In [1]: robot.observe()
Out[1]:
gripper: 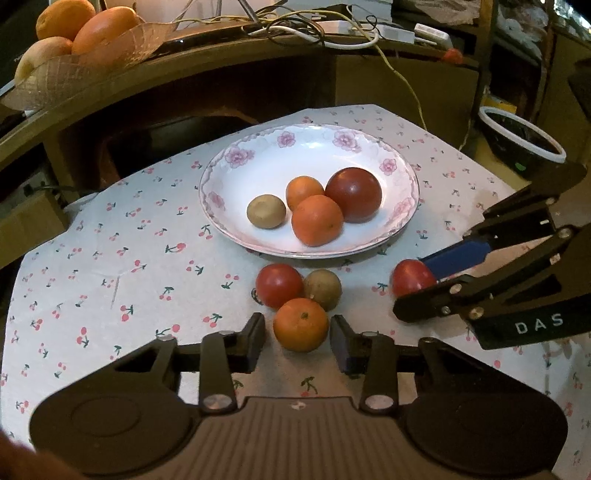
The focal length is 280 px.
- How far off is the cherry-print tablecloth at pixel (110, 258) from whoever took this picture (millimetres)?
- Depth: 201 mm.
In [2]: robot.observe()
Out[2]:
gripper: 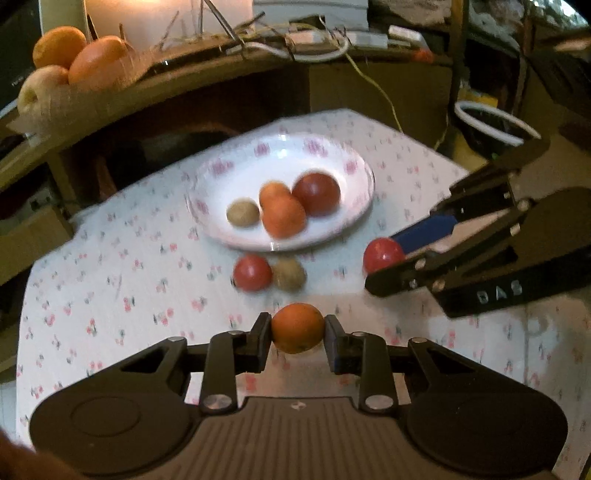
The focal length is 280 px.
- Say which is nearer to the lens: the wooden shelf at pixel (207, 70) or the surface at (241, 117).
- Closer: the wooden shelf at pixel (207, 70)
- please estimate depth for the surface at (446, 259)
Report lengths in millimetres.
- Estimated at 121 mm.
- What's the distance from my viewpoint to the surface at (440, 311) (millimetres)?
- 184 mm.
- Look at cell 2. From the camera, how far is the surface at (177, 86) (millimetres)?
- Its depth is about 269 mm.
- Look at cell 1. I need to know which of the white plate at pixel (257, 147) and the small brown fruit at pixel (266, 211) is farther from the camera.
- The white plate is the farther one.
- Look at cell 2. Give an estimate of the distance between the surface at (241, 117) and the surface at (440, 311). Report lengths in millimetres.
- I get 409 mm.
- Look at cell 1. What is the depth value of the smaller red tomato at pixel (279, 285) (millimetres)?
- 159 mm.
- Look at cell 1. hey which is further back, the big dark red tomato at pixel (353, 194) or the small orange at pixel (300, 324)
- The big dark red tomato is the farther one.
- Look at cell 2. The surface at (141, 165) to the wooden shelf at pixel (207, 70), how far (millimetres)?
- The distance is about 196 mm.
